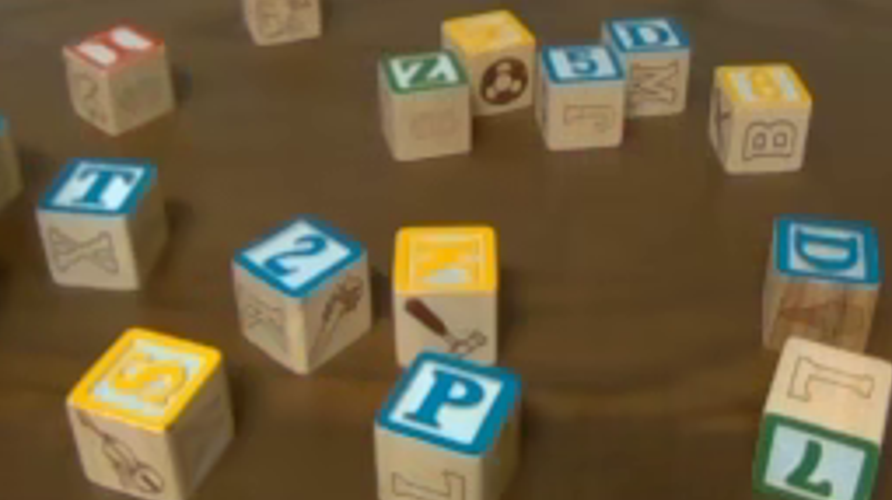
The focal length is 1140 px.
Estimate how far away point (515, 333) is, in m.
0.359
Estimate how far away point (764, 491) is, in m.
0.308
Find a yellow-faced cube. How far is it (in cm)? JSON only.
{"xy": [757, 113], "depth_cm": 42.7}
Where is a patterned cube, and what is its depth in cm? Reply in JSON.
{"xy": [299, 270], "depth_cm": 33.4}
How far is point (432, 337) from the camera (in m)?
0.337
